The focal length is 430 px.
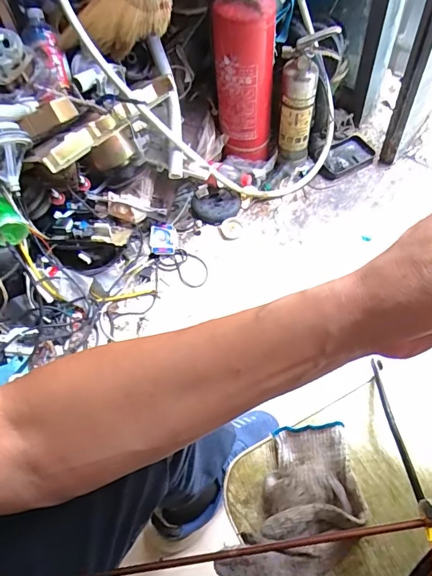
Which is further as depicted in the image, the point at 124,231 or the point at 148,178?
the point at 148,178

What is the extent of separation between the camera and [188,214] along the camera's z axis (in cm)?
117.2

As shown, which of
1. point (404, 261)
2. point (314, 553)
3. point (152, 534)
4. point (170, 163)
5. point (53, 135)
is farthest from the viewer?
point (170, 163)

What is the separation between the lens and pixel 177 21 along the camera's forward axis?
107.4 cm

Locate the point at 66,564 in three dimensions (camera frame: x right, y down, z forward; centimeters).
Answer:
(-11.2, 21.1, 33.3)

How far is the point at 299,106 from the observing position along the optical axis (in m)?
1.111

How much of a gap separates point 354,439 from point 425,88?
1060 millimetres

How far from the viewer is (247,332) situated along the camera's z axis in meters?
0.264

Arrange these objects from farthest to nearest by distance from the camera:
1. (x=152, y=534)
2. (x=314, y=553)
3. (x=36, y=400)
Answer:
1. (x=152, y=534)
2. (x=314, y=553)
3. (x=36, y=400)

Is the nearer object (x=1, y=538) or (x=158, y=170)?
(x=1, y=538)

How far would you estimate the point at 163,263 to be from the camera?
1.092m

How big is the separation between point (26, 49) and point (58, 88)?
92 millimetres

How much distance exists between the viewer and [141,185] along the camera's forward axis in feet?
3.600

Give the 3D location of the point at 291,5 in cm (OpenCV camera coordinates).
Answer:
(19.0, -70.6, 106.8)

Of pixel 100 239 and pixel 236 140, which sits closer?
pixel 100 239

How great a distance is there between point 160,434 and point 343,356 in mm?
126

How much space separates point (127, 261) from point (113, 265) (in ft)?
0.132

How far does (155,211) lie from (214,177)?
7.01 inches

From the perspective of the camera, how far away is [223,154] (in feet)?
4.013

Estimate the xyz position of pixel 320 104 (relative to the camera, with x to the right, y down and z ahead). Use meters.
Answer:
(0.286, -0.502, 1.157)

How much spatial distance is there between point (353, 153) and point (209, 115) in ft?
1.484

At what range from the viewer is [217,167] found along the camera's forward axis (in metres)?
1.156

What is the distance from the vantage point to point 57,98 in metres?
0.935
